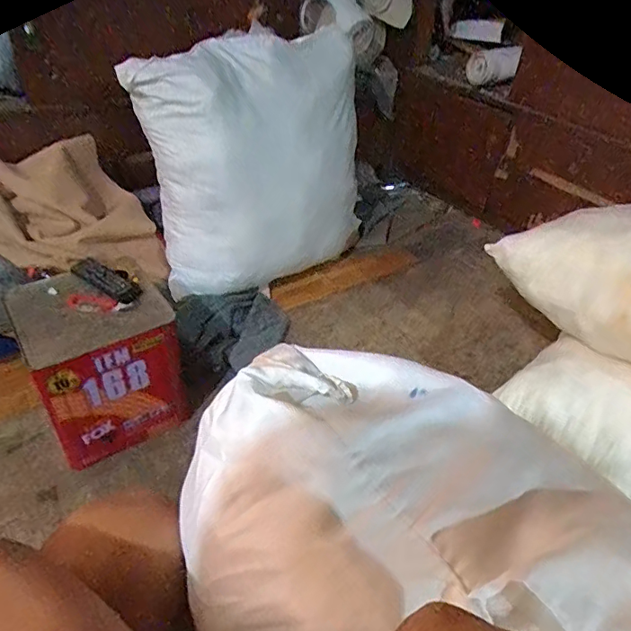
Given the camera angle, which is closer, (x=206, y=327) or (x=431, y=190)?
(x=206, y=327)

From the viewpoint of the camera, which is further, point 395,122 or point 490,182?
point 395,122

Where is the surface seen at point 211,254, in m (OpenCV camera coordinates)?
(-0.246, -0.144, 1.184)

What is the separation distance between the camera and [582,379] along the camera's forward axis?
86.1 cm

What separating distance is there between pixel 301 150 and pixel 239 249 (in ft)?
0.893

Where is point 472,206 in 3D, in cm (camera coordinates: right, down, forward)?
(52.9, -36.8, 168.7)

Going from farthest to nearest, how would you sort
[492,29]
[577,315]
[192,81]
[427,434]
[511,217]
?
[492,29] → [511,217] → [192,81] → [577,315] → [427,434]

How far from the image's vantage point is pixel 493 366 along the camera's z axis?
1157 mm

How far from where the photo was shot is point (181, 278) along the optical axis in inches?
46.39

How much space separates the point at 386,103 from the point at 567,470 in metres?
1.663

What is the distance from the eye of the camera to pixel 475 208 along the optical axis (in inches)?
65.80

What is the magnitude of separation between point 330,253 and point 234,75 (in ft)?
1.774

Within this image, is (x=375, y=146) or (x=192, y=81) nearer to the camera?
(x=192, y=81)

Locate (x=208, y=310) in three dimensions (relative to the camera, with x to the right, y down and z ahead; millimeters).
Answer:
(-244, -11, 1138)

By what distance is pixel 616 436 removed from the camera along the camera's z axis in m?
0.801

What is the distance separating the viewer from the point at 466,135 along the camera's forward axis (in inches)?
64.30

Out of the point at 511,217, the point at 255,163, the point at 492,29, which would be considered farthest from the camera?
the point at 492,29

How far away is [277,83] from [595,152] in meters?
0.875

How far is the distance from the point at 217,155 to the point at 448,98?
0.958 m

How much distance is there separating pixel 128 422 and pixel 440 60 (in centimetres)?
161.8

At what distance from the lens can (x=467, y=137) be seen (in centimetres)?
163.4

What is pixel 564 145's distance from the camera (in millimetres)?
1391

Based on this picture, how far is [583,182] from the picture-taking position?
55.09 inches
